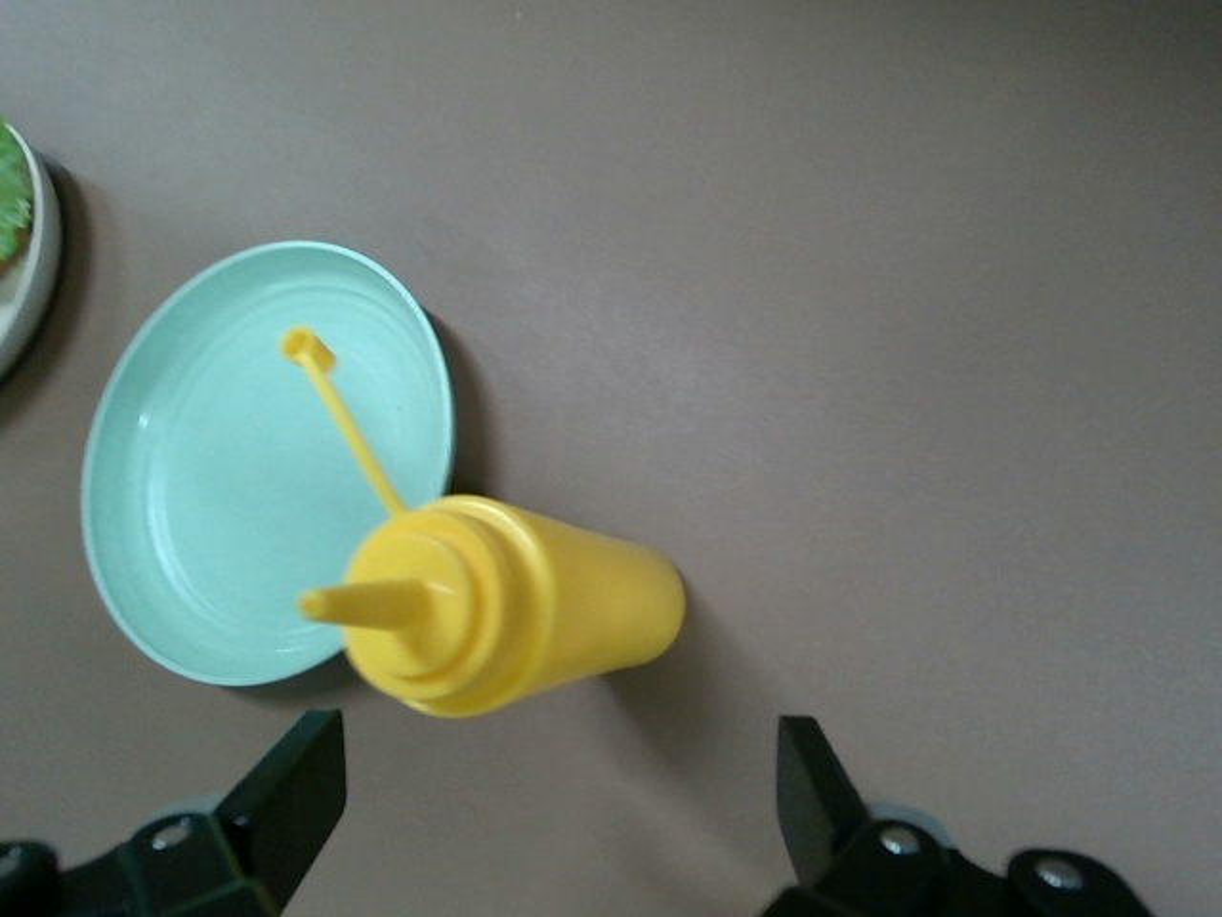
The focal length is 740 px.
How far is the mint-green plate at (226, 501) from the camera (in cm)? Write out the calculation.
Real size ≈ 19.4 cm
Edges: (136, 645), (385, 269)
Size in the image = √((385 − 136)² + (645 − 269)²) = 451 px
Distance = focal length × real size / size in the image = 740 × 19.4 / 451 = 31.8 cm
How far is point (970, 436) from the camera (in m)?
0.260
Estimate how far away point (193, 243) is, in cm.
39.4
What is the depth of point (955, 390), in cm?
26.5
